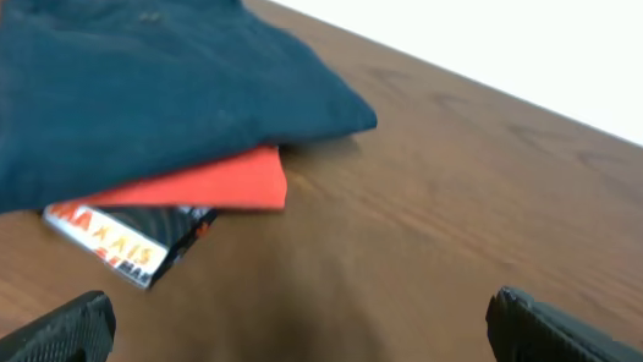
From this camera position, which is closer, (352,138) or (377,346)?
(377,346)

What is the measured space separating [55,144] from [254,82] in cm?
12.8

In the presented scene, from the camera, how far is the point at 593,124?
0.594m

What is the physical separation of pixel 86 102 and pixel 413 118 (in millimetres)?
361

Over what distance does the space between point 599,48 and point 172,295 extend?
0.592 m

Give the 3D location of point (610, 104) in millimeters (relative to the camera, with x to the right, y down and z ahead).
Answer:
(406, -108, 571)

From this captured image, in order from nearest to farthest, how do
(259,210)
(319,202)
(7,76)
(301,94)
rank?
(7,76), (301,94), (259,210), (319,202)

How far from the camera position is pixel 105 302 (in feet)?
0.305

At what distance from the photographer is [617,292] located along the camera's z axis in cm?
37.0

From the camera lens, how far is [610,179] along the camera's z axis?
50.8 cm

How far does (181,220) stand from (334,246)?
11.9 cm

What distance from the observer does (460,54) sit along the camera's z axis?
579 millimetres

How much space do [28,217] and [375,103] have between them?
0.361m

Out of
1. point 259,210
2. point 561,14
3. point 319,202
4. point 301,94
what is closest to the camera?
point 301,94

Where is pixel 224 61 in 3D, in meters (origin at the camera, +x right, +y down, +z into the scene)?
(-0.068, -0.083, 0.270)

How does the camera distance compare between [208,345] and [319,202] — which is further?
[319,202]

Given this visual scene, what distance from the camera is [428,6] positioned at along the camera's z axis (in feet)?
1.800

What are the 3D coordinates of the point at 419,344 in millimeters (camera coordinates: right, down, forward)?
(67, 112, 278)

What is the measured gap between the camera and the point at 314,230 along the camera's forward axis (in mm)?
319

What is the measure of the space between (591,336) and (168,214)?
237 mm

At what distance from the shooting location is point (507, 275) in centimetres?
34.6

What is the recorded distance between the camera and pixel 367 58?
55.1cm

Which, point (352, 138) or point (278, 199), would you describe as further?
point (352, 138)
